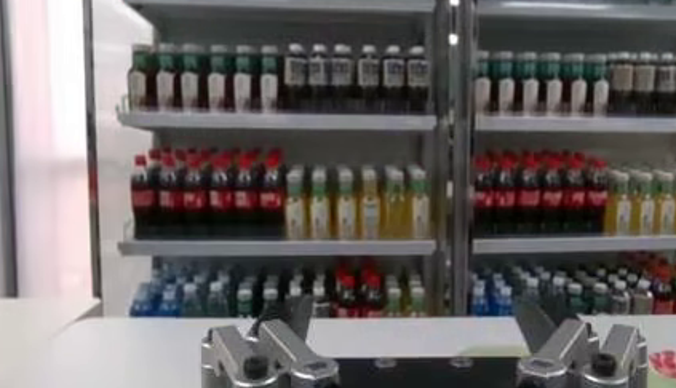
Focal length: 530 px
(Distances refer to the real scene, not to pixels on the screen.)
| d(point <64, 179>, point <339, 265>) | 1.3 m |
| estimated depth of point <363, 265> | 1.7 m |
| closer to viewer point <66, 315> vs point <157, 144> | point <66, 315> |
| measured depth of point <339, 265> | 1.7 m |
